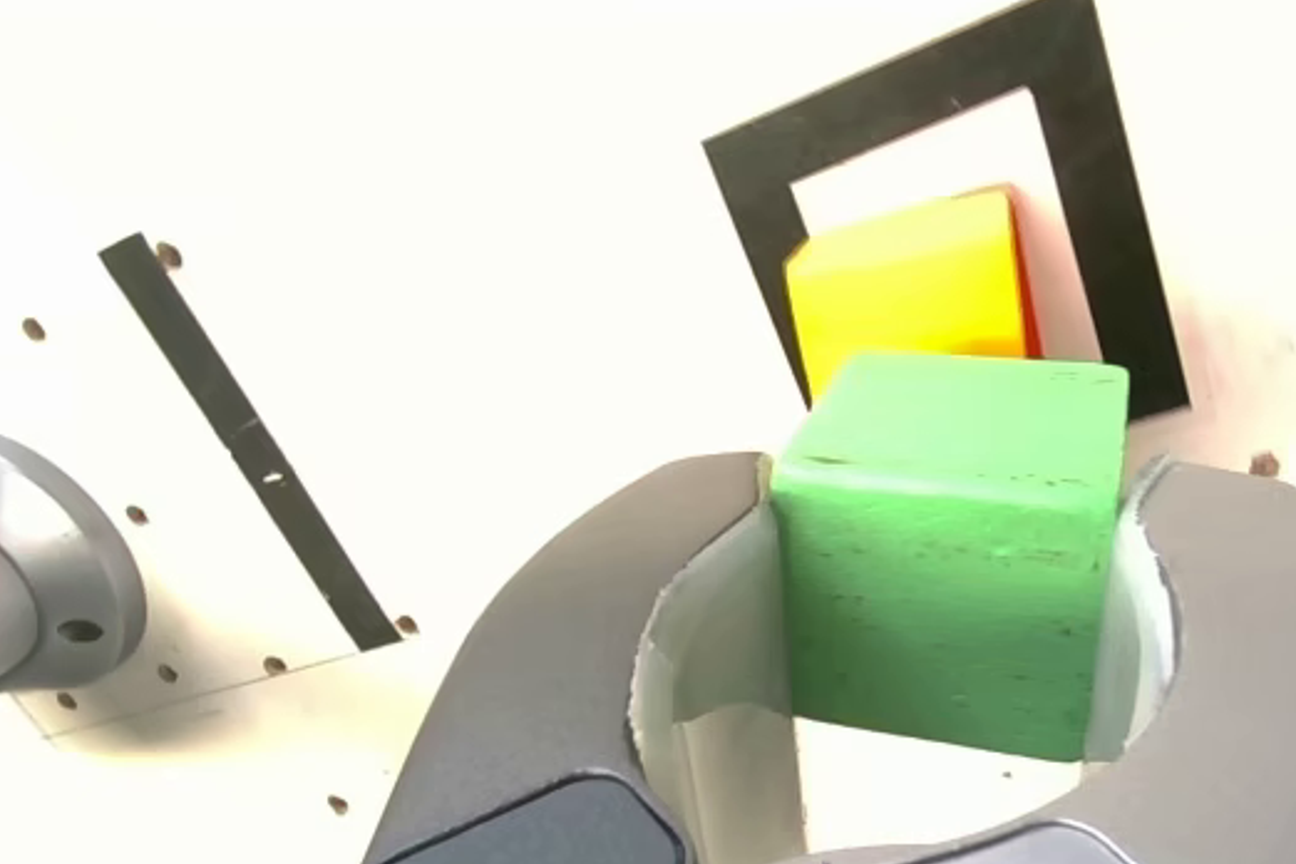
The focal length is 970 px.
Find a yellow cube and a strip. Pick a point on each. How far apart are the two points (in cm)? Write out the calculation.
Yellow cube: pixel (922, 279), depth ≈ 17.3 cm
Strip: pixel (132, 266), depth ≈ 29.4 cm
Gap in the image plane ≈ 22.8 cm
Depth gap = 29.4 − 17.3 = 12.1 cm
Straight-line distance = √(gap in the image plane² + depth gap²) = √(22.8² + 12.1²) = 25.8 cm
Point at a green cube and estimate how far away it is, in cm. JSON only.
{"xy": [944, 490], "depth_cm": 10.6}
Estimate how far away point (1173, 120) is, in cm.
22.4
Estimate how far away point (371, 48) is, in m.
0.25
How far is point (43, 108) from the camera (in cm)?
27.6
